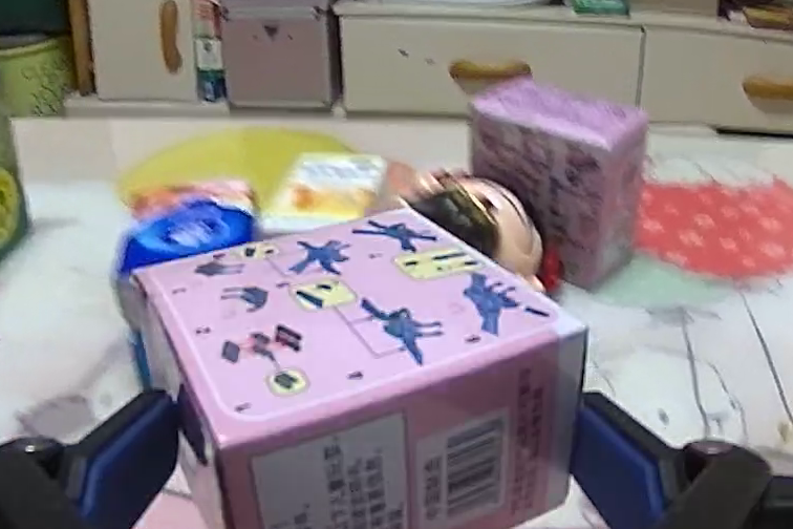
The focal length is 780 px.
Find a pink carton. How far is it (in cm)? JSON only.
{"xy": [570, 155], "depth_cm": 30.0}
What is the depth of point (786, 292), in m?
0.311
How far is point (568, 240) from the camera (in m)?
0.317
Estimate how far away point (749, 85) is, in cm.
120.9
